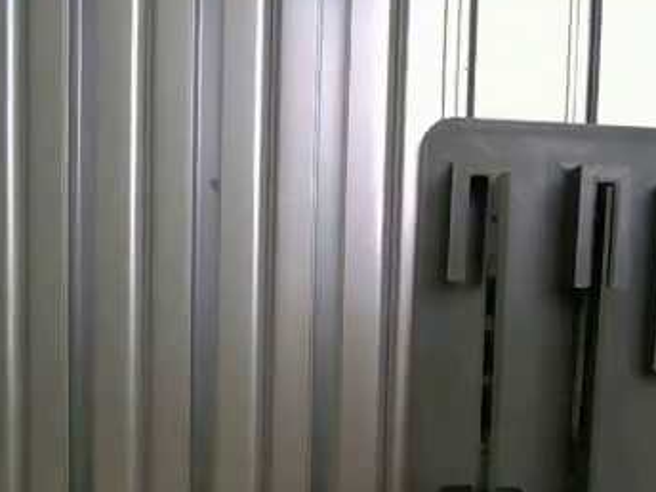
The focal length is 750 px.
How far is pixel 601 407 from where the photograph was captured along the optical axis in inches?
8.85

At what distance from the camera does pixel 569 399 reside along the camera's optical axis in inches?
8.89

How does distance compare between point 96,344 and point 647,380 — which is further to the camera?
point 96,344

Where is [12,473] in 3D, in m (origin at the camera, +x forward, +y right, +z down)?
(0.255, -0.103, 0.075)

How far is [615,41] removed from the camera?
0.766 feet

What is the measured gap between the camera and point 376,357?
0.242 metres

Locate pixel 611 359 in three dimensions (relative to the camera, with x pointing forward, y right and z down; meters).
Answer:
(0.224, 0.088, 0.035)

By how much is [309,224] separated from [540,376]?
0.088 m

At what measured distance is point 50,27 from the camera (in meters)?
0.256

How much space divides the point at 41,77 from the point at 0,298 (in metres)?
0.073

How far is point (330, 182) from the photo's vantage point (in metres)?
0.246

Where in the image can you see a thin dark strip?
[487,380]

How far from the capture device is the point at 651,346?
0.223 meters

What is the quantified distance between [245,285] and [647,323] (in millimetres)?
128

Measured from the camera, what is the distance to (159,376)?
0.822 feet

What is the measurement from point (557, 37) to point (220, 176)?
0.383 ft
